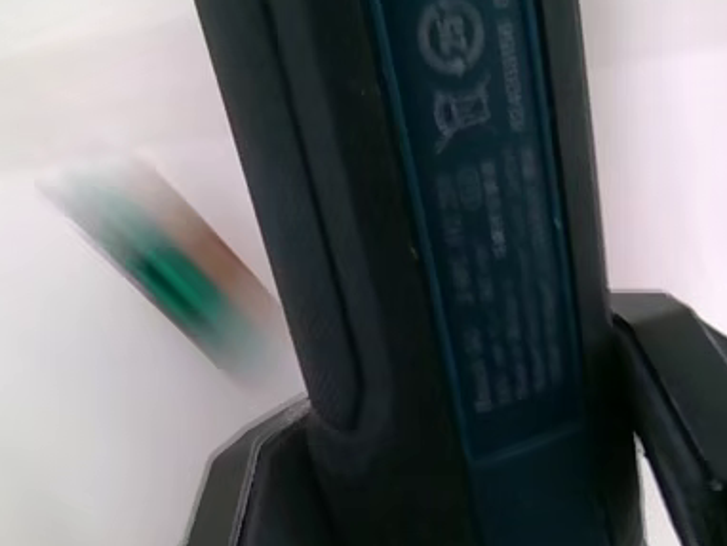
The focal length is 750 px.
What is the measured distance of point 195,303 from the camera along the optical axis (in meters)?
0.166

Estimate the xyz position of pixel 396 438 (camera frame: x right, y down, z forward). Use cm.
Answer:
(0.3, 1.5, 6.7)

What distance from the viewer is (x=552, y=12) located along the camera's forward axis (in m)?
0.061

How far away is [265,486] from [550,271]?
0.111 feet

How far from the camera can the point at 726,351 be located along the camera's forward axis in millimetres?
67

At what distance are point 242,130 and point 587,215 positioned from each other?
1.21 inches

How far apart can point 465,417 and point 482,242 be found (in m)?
0.016

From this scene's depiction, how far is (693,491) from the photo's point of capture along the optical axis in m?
0.057

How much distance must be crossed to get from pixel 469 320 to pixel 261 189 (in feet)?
0.069

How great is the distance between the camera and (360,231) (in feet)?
0.200

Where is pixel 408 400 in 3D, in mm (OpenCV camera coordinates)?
(4, 11, 65)

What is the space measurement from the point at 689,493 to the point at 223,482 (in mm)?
43

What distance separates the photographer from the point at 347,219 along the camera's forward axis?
0.200 ft

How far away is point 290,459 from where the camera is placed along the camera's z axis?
7.6cm

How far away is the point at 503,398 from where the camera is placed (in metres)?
0.065

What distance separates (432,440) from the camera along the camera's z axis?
0.066 m

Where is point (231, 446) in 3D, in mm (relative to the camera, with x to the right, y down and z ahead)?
(-14, 18, 79)
